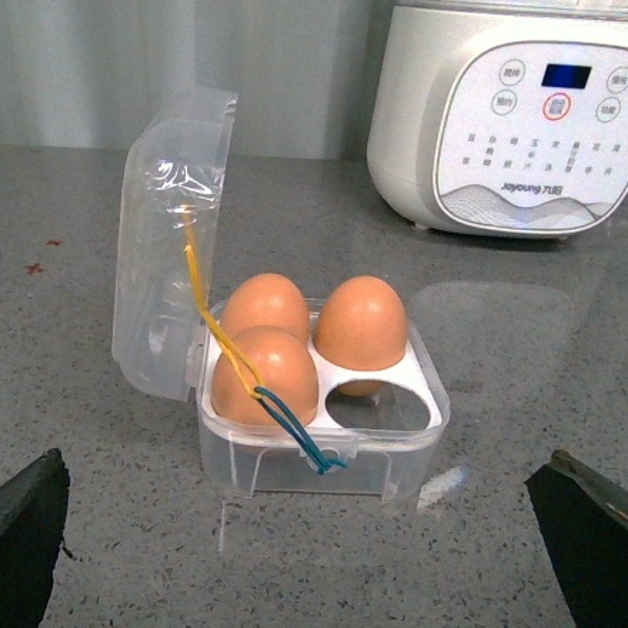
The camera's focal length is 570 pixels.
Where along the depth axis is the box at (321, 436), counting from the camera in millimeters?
209 millimetres

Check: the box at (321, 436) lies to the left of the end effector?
No

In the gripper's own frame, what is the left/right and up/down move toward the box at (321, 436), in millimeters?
Right by 18 millimetres, down by 62 millimetres

